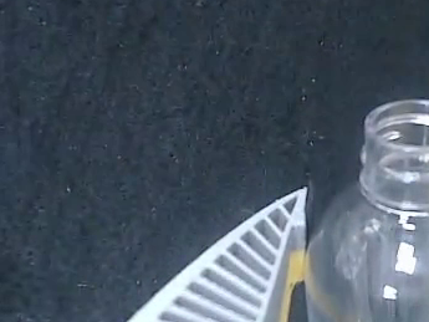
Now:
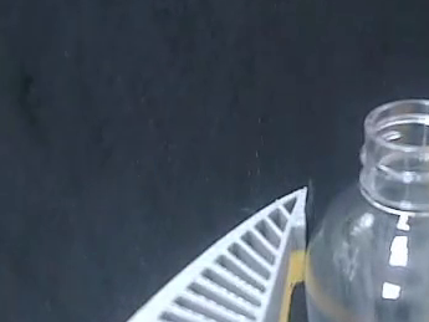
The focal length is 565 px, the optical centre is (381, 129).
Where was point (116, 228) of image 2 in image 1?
[141, 107]
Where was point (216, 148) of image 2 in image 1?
[261, 33]
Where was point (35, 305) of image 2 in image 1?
[46, 179]
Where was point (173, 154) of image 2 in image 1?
[211, 33]
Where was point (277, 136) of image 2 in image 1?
[332, 29]
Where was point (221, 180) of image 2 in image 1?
[264, 71]
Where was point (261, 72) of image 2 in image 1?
out of view
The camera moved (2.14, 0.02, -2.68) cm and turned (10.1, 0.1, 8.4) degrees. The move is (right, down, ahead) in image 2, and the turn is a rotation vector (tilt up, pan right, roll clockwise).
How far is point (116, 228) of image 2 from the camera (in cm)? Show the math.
Match in image 1: (141, 107)
Lens distortion: small
With the camera's turn undone = (141, 107) rotated by (-10.1, -0.1, -8.4) degrees = (143, 243)
Parallax in x = 143 - 116 = 27 px
Pixels from centre = 143 - 381 = -238 px
Depth = (focal length * move right - pixels from centre * move ahead) / parallax = (565 * 2.14 - (-238) * (-2.68)) / 27 = (1209.1 - 637.84) / 27 = 571.26 / 27 = 21.2 cm
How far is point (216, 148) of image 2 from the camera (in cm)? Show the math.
Match in image 1: (261, 33)
Lens distortion: small
With the camera's turn undone = (261, 33) rotated by (-10.1, -0.1, -8.4) degrees = (256, 151)
Parallax in x = 256 - 216 = 40 px
Pixels from centre = 256 - 381 = -125 px
Depth = (focal length * move right - pixels from centre * move ahead) / parallax = (565 * 2.14 - (-125) * (-2.68)) / 40 = (1209.1 - 335) / 40 = 874.1 / 40 = 21.9 cm
